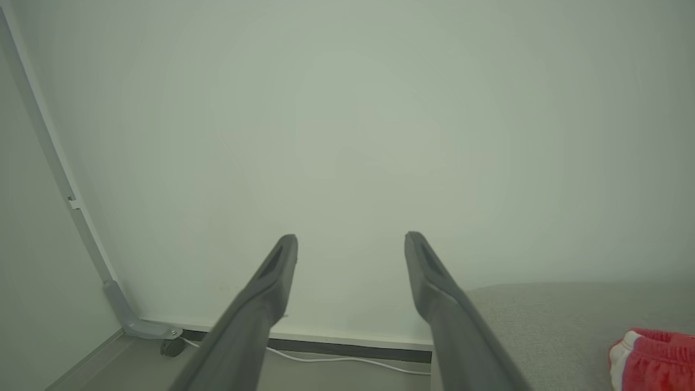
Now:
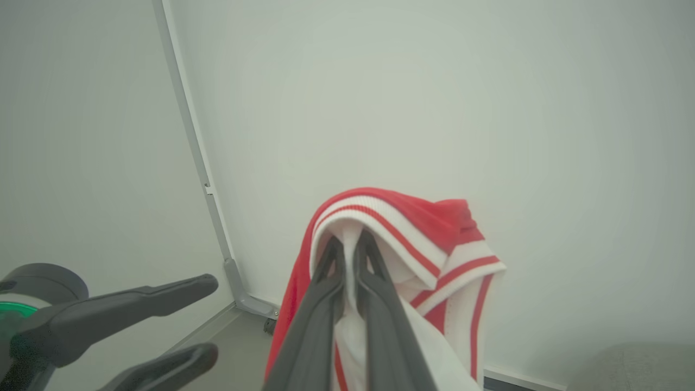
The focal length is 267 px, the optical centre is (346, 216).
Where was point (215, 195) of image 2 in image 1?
[84, 212]
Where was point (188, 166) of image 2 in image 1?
[45, 178]
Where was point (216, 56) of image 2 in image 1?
[72, 57]
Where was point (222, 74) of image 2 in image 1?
[80, 76]
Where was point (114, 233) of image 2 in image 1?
out of view
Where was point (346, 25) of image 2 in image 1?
[209, 31]
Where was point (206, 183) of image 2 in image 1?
[70, 197]
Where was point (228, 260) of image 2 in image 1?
[108, 283]
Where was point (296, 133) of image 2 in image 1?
[171, 137]
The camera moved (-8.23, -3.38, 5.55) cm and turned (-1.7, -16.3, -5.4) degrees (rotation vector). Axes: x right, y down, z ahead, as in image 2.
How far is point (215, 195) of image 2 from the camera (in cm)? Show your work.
Same point in image 1: (84, 212)
Lens distortion: too large to triangulate
Depth ≈ 88.4 cm
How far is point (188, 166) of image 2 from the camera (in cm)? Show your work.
Same point in image 1: (45, 178)
Lens distortion: too large to triangulate
Depth ≈ 79.9 cm
